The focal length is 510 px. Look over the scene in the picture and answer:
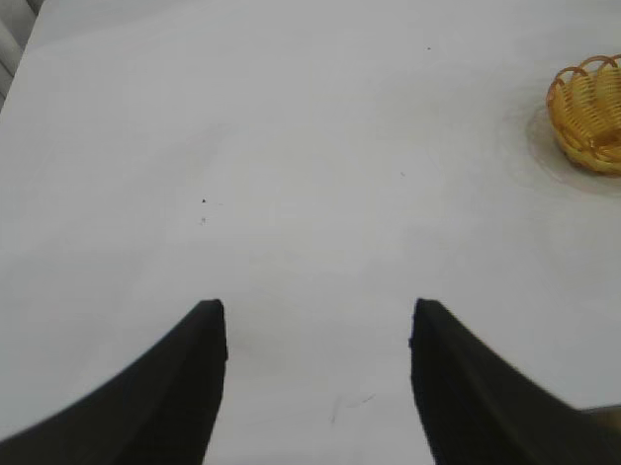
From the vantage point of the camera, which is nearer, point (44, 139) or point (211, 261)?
point (211, 261)

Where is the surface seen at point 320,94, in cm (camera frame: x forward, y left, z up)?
(49.6, -1.0, 13.5)

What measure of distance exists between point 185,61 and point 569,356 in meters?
0.44

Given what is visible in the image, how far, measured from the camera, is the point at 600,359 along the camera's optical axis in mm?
337

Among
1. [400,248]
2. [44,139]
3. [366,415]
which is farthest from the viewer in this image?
[44,139]

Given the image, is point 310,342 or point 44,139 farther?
point 44,139

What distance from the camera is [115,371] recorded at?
0.35m

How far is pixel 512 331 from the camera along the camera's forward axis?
1.154 feet

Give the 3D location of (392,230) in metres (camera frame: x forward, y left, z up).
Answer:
(0.403, -0.065, 0.002)

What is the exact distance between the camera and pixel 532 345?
1.134 ft

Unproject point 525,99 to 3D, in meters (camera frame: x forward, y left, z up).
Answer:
(0.480, -0.203, 0.126)

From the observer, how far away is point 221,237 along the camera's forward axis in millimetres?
406

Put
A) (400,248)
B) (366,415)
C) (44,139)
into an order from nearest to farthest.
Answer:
(366,415) → (400,248) → (44,139)

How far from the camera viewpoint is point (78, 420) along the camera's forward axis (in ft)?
0.24

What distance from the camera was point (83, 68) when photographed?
531mm

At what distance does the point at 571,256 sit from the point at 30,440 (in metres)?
0.39

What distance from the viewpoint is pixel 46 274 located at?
1.291ft

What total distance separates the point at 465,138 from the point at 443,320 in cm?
37.8

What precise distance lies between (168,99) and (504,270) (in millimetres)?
345

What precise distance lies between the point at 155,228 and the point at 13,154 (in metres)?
0.17

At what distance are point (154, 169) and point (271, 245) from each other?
134mm

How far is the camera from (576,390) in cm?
32.8

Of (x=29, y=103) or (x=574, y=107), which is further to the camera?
(x=29, y=103)
